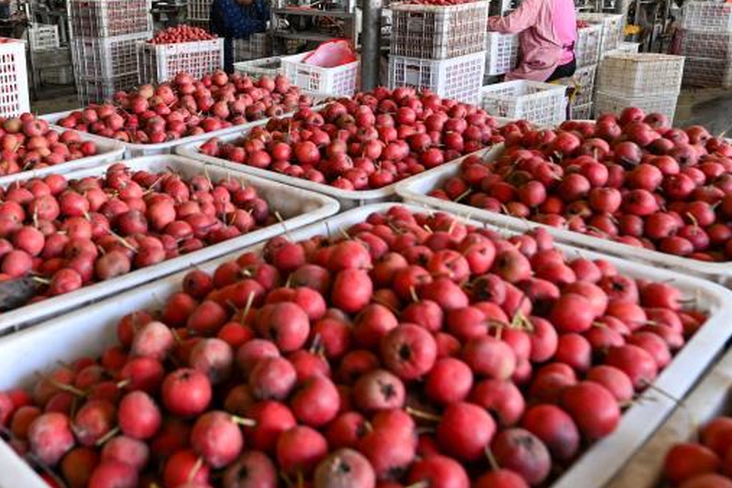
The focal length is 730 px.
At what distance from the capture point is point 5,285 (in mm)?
1610

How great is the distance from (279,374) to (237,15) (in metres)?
6.02

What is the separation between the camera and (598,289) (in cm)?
161

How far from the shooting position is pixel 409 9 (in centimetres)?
473

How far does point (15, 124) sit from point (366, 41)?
281 cm

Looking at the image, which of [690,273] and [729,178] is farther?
[729,178]

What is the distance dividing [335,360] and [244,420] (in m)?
0.26

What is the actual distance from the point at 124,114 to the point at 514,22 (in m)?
3.37

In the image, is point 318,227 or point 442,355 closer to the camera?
point 442,355

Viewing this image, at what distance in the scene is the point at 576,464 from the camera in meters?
1.21

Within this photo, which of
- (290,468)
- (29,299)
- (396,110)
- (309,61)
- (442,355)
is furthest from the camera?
(309,61)

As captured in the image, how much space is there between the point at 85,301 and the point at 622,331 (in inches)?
44.4

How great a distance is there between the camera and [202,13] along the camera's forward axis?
857 cm

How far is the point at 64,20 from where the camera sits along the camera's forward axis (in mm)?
9214

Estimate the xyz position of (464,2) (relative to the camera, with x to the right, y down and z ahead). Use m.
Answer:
(0.69, -1.78, 5.42)

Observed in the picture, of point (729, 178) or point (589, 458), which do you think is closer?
point (589, 458)

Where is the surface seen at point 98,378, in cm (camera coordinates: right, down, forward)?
(-51, 26, 136)

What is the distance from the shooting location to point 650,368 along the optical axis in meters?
1.41

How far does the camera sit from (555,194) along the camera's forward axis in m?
2.36

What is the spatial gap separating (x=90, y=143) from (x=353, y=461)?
6.88 ft

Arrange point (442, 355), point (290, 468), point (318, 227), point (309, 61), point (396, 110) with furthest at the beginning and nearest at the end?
point (309, 61)
point (396, 110)
point (318, 227)
point (442, 355)
point (290, 468)

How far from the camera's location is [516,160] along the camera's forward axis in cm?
254

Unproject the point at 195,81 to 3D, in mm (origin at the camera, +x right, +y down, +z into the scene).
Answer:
(-859, -816, 3529)
